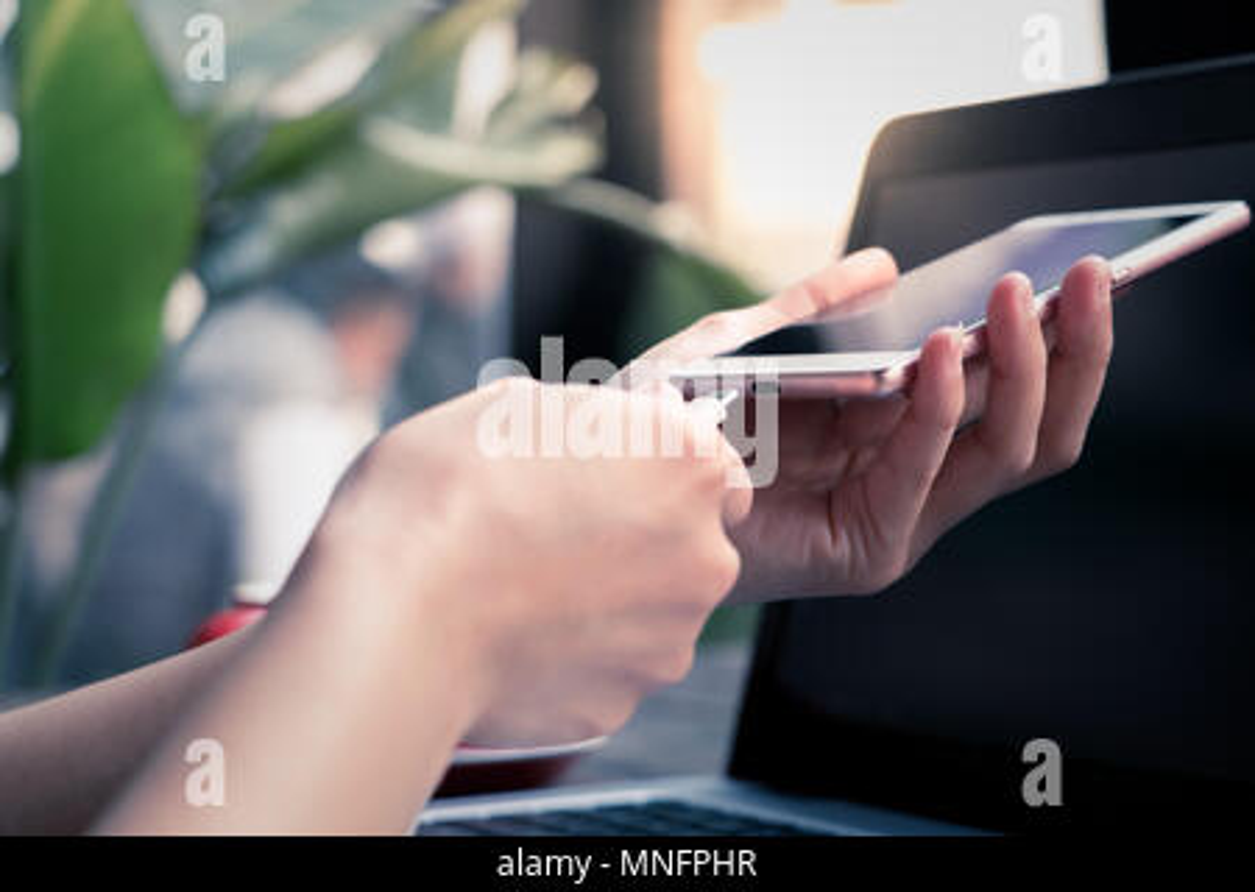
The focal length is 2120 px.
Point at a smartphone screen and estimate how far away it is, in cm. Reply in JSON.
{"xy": [977, 280], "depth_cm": 55.4}
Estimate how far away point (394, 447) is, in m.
0.441
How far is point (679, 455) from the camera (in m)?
0.452
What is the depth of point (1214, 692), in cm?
58.3
